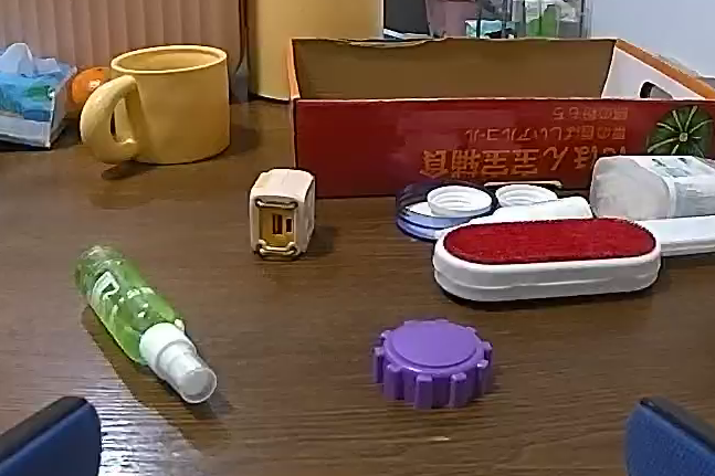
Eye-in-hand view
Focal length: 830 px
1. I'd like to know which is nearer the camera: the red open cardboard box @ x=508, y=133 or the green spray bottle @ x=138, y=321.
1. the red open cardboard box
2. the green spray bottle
2
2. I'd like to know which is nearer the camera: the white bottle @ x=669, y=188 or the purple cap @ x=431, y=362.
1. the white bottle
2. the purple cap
2
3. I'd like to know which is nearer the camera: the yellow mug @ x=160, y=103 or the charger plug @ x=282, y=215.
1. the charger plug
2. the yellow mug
1
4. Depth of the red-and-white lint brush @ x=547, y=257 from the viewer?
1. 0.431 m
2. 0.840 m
1
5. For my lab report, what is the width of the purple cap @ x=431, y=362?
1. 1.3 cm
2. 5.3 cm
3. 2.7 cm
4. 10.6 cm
2
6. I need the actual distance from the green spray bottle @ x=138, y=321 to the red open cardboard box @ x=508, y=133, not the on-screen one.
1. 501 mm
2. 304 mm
2
